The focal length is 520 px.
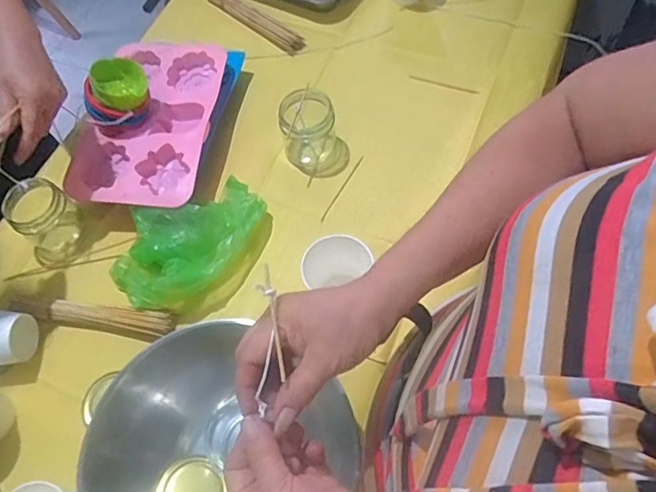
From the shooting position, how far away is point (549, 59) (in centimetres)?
75.3

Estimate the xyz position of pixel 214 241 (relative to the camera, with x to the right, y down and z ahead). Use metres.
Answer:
(-0.136, -0.005, 0.621)

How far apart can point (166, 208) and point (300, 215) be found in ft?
0.54

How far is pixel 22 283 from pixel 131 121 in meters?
0.24

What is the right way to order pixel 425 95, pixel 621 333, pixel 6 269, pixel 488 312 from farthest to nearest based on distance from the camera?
1. pixel 425 95
2. pixel 6 269
3. pixel 488 312
4. pixel 621 333

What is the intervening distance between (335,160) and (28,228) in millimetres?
387

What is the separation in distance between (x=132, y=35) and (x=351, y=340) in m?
1.88

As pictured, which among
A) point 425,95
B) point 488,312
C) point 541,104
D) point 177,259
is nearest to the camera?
point 488,312

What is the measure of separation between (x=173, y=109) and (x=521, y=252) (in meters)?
0.56

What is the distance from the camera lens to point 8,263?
0.65 metres

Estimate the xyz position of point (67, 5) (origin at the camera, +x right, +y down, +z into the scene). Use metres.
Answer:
(-0.988, -0.914, 1.950)

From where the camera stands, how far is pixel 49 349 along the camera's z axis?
0.60 meters

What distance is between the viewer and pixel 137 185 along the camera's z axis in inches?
24.87

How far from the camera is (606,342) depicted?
0.21 meters

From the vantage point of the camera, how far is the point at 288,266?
0.65 meters

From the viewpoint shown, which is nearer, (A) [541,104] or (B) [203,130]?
(A) [541,104]

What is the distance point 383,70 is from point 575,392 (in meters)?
0.63

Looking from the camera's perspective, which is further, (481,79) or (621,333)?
(481,79)

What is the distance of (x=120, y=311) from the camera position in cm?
59.5

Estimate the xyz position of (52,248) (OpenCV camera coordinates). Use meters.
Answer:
(-0.357, 0.004, 0.664)

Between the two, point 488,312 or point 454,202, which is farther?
point 454,202

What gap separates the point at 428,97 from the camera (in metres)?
0.74

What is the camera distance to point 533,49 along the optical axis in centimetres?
75.7
